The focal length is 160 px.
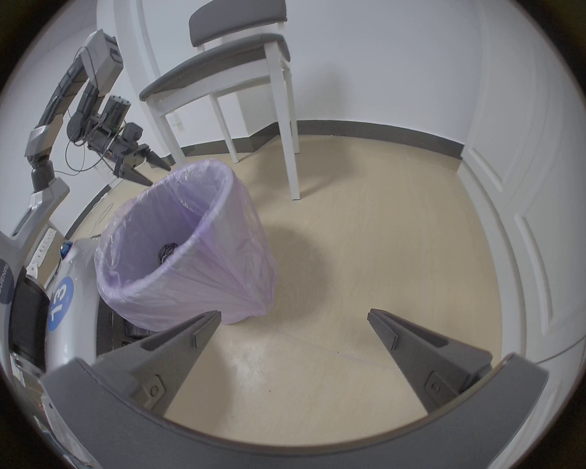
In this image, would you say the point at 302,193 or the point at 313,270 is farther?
the point at 302,193

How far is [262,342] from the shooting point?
264mm

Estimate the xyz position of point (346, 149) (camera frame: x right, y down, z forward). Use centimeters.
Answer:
(26.5, -42.4, 70.1)

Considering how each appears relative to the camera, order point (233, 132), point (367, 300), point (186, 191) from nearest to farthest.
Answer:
point (186, 191) < point (367, 300) < point (233, 132)

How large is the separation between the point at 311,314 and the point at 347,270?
12.2 cm

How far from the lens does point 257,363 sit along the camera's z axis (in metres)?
0.238

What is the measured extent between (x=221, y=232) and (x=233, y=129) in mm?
892

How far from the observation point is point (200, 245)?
0.119 metres

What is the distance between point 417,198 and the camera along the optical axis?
16.99 inches

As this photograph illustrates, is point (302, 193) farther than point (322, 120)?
No

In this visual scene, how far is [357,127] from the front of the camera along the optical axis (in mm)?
741

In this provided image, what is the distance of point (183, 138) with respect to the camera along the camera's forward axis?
0.937 metres

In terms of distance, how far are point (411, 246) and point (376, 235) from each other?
94 mm

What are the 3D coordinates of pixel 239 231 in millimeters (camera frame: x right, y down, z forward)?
(-58, -4, 169)

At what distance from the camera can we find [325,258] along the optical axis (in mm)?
357

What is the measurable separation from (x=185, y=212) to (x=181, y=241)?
6.9 cm

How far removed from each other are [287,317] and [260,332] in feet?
0.201

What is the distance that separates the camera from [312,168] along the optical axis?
0.616 meters

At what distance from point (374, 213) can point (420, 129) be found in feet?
2.224

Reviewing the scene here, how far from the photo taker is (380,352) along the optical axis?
220 millimetres

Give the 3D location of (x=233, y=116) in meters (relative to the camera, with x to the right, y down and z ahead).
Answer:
(-0.311, -0.626, 0.690)

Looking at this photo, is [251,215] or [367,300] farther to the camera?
[367,300]

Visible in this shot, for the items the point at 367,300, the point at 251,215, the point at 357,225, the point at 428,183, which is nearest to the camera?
the point at 251,215
